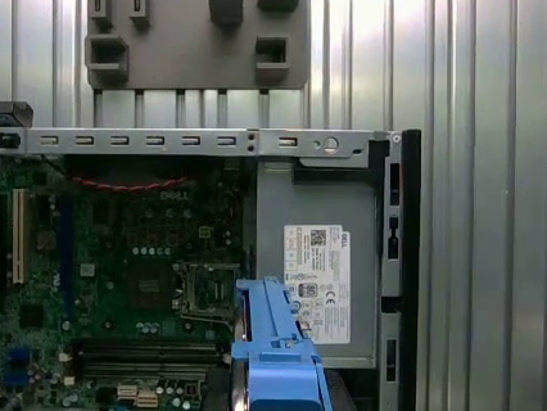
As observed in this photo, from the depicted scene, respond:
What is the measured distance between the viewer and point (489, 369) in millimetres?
506

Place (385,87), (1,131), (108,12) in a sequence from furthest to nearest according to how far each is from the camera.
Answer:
(385,87) > (108,12) > (1,131)

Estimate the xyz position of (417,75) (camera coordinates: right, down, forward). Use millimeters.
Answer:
(137, -125, 490)

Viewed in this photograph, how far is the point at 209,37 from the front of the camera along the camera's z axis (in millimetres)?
469

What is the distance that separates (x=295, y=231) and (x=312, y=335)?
0.069 m

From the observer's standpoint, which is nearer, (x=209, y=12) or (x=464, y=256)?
(x=209, y=12)

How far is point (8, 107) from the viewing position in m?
0.319

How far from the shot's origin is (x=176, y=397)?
0.467 m

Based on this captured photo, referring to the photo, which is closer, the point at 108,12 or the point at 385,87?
the point at 108,12

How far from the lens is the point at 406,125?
49.1 cm

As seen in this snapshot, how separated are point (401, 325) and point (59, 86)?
369 millimetres

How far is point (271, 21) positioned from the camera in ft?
1.556

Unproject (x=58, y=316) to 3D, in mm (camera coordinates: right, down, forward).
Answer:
(-200, 103, 461)

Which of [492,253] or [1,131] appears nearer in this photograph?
[1,131]

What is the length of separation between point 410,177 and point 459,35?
243 millimetres

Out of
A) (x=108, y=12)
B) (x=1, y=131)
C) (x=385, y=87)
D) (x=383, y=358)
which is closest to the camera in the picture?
(x=1, y=131)

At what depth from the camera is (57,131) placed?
0.304m

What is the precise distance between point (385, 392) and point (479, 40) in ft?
1.134

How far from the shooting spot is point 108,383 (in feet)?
1.523

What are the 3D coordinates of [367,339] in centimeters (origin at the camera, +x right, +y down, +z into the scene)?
(6.1, 8.7, 33.5)

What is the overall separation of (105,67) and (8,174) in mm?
137

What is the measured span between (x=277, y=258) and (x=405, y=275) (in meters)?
0.080

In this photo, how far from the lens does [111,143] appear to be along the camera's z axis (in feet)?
1.005
